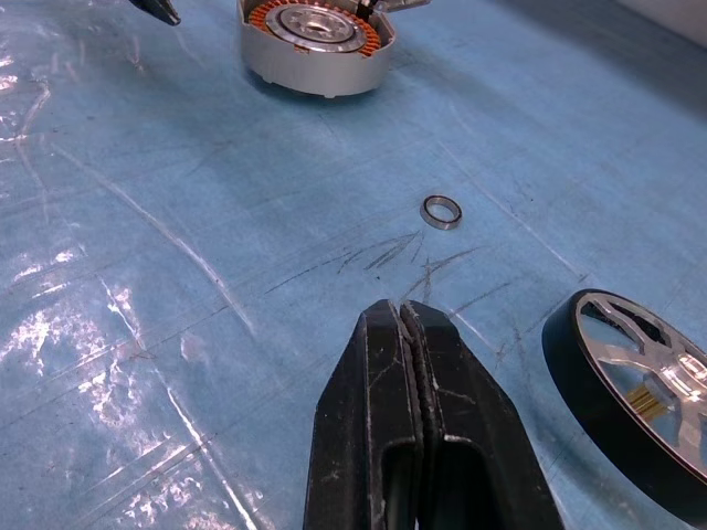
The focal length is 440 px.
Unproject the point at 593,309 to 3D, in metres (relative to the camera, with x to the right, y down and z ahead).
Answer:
(0.097, 0.017, 0.170)

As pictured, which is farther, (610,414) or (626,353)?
(626,353)

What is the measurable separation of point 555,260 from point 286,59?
0.169 m

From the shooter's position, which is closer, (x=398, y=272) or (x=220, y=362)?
(x=220, y=362)

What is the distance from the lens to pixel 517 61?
1.166ft

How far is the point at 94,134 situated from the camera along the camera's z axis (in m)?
0.204

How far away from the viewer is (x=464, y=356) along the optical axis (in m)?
0.075

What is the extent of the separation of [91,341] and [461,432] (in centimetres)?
12.6

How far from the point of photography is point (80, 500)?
0.372ft

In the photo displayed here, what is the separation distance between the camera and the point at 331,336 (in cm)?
15.7

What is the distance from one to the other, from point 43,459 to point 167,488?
0.034 metres

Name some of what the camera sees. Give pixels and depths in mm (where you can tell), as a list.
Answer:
- spoked rotor (635,387): 160 mm
- small metal ring (441,210)

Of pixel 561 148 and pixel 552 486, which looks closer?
pixel 552 486

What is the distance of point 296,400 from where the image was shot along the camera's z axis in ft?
0.459

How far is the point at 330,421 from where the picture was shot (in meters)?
0.066

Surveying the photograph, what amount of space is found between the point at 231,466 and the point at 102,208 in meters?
0.116

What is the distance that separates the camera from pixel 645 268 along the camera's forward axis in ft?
0.699

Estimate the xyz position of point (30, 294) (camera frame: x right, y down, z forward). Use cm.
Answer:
(-10.6, 0.9, 14.7)
